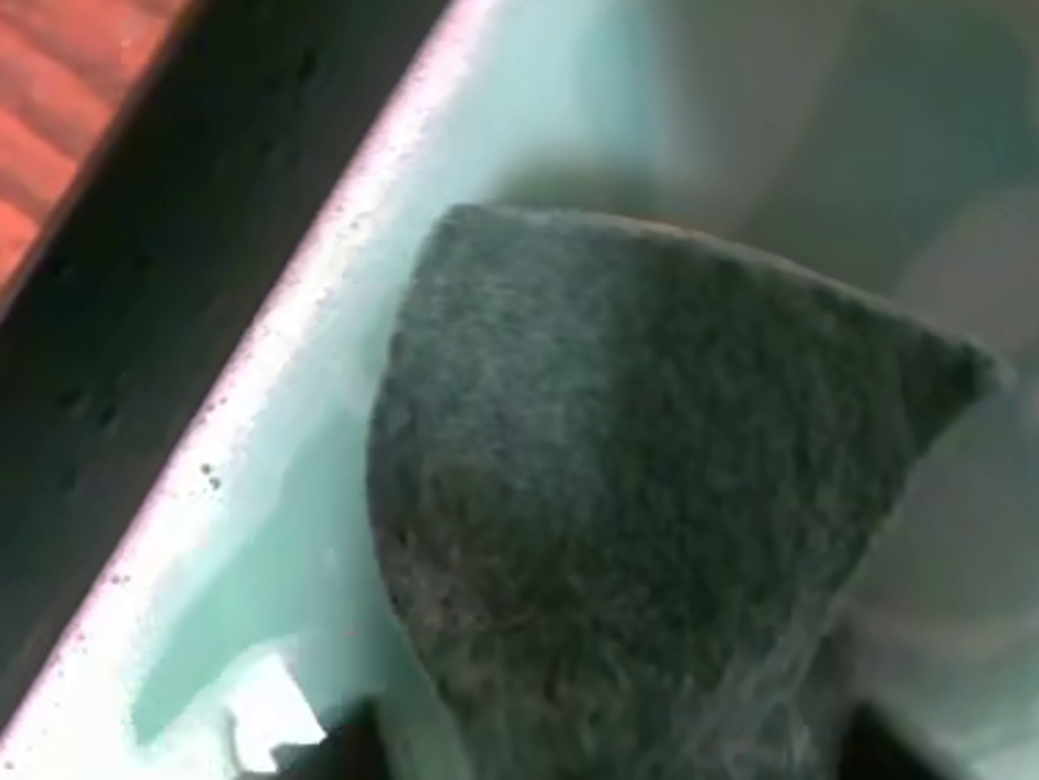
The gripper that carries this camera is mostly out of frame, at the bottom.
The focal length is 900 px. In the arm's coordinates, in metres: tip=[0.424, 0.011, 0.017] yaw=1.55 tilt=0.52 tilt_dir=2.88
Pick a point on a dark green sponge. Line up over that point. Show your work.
Dark green sponge: at (665, 412)
Going straight down, the gripper lands at: (600, 737)
Offset right in the picture ≈ 0.007 m
Offset up in the picture ≈ 0.036 m
Picture right, in the arm's axes = (cos(yaw), sin(yaw)) = (cos(1.55), sin(1.55)) = (0.021, 1.000)
Picture up, in the arm's axes = (-sin(yaw), cos(yaw)) = (-1.000, 0.021)
Move = offset right * picture right + offset up * picture up = 0.007 * (0.021, 1.000) + 0.036 * (-1.000, 0.021) = (-0.036, 0.008) m
Goal = tip + move = (0.424, 0.011) + (-0.036, 0.008) = (0.388, 0.019) m
Length of the move = sqrt((-0.036)^2 + 0.008^2) = 0.037 m
Already lined up (within 0.02 m)? 0.037 >= 0.02, so no
